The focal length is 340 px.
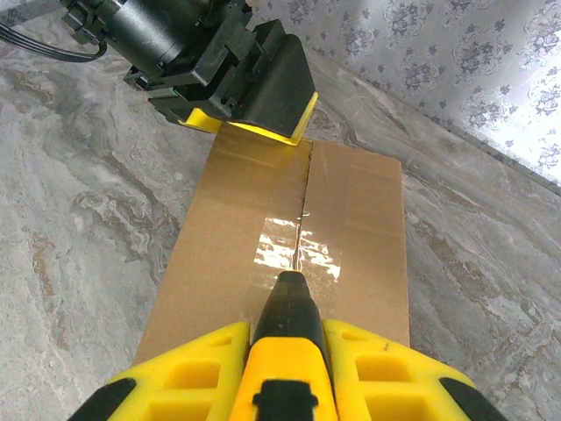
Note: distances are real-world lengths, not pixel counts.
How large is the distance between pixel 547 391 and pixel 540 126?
1.139ft

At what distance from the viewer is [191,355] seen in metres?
0.072

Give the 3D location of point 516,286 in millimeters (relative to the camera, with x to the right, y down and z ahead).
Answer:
(281, 90, 405)

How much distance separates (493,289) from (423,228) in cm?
10.4

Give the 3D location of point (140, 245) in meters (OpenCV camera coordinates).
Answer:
(-0.146, 0.035, 0.353)

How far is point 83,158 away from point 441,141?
492 mm

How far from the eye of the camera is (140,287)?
331 millimetres

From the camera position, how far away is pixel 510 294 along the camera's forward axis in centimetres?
39.8

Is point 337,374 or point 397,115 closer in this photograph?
point 337,374

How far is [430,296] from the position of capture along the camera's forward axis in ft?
1.241

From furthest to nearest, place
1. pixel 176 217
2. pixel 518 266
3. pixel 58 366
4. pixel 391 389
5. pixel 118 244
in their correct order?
pixel 518 266
pixel 176 217
pixel 118 244
pixel 58 366
pixel 391 389

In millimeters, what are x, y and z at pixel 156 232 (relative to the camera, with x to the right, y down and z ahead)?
(-133, 23, 363)

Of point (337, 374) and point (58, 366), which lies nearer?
point (337, 374)

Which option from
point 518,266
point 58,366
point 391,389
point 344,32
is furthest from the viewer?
point 344,32

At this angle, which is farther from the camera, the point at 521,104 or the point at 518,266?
the point at 521,104

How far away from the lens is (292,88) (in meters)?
0.198

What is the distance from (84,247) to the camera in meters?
0.342

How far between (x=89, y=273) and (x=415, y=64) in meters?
0.527

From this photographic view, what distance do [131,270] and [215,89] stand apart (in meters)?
0.237

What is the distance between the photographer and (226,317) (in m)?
0.166

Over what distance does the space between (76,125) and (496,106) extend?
577 mm

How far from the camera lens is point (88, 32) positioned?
0.528 feet

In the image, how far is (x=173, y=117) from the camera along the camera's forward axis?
0.239 metres
